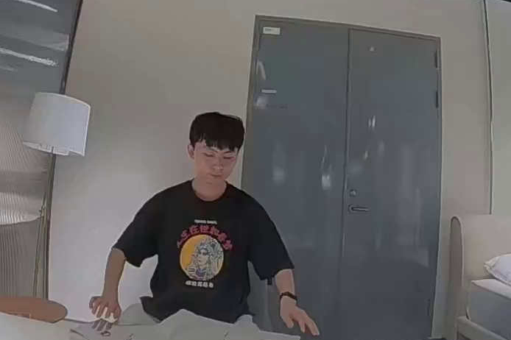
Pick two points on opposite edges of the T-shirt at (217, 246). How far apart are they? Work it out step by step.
True span ≈ 50.1 cm
Edges: (151, 278), (271, 221)
Apparent span = √((271 − 151)² + (278 − 221)²) = 133 px
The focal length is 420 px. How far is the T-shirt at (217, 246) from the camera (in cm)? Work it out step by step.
Distance = focal length × true span / apparent span = 420 × 50.1 / 133 = 158.2 cm
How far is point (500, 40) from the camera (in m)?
3.180
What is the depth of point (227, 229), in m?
1.480
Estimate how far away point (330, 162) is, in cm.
292.7
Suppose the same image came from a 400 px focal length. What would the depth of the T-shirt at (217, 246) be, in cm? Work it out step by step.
Distance = focal length × true span / apparent span = 400 × 50.1 / 133 = 150.7 cm
